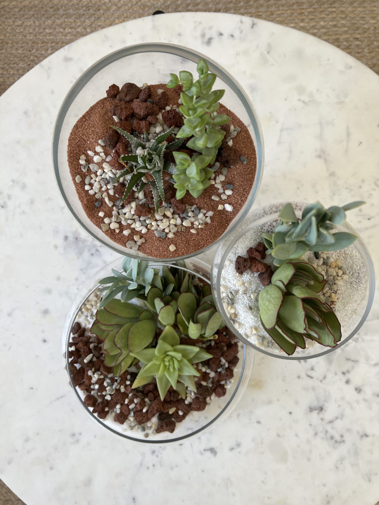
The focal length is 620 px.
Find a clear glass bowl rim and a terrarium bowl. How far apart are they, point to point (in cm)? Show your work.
Clear glass bowl rim: at (191, 58), depth: about 50.0 cm
Terrarium bowl: at (140, 74), depth: about 51.9 cm
Offset in the image plane: about 4.3 cm
Depth offset = 51.9 - 50.0 = 1.9 cm
Distance = sqrt(offset in the image plane^2 + depth offset^2) = sqrt(4.3^2 + 1.9^2) = 4.7 cm
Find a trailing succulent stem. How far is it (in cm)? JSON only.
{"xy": [198, 128], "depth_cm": 44.1}
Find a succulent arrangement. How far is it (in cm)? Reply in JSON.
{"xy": [300, 277], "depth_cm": 47.6}
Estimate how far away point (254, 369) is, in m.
0.596
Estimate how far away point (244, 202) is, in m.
0.505
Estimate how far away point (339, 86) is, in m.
0.576
